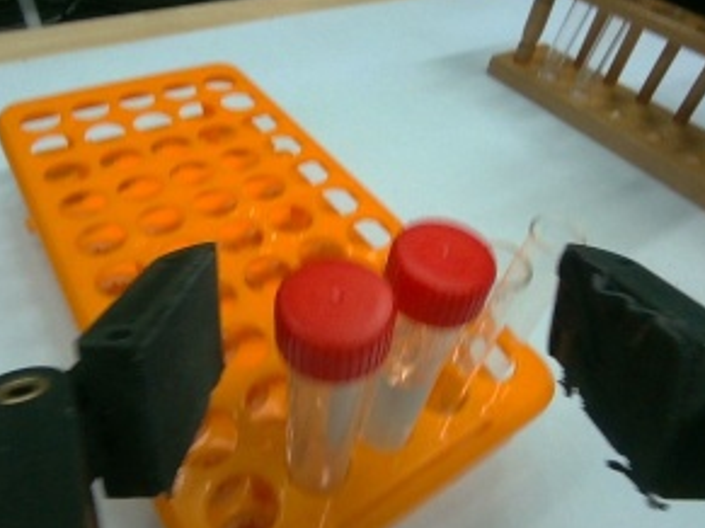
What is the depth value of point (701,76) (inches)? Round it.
14 inches
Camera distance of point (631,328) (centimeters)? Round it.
8 centimeters
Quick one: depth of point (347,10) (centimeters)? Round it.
49 centimeters
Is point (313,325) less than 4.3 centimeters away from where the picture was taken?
no
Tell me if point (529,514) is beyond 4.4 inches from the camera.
yes
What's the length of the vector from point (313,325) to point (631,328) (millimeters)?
47 millimeters
